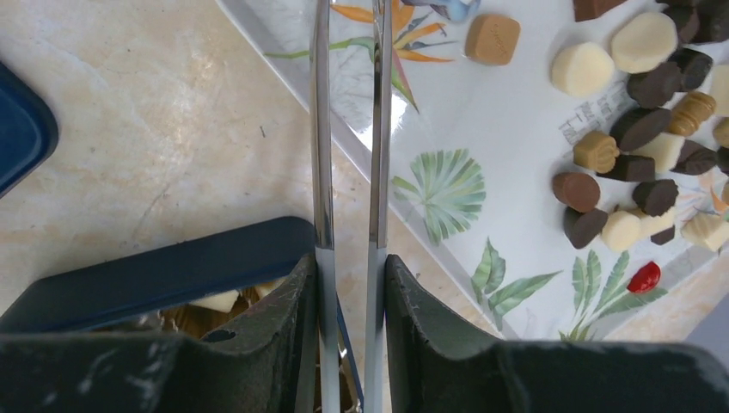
pixel 351,47 depth from viewpoint: 7.9 inches
depth reading for pixel 335,144: 9.0 inches
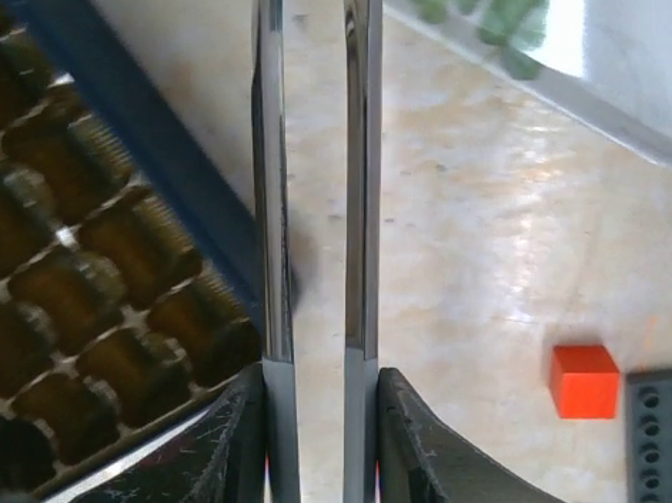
pixel 241,60 depth from viewpoint: 10.3 inches
depth reading for pixel 123,89: 9.4 inches
